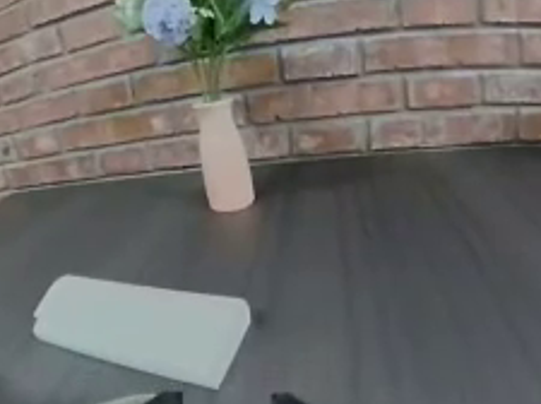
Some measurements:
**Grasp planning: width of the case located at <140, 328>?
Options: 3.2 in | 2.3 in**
2.3 in

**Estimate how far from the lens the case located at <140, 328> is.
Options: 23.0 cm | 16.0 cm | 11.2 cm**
23.0 cm

